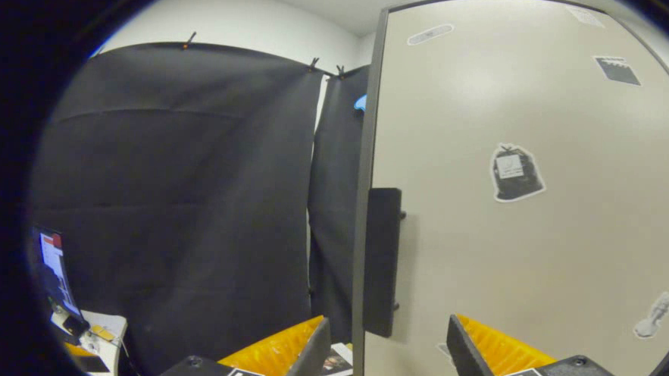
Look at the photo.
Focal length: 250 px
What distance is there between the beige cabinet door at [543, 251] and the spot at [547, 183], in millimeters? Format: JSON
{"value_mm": 61}
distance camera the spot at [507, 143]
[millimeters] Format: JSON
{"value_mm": 165}
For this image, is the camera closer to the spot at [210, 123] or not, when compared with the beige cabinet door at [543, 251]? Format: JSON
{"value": false}
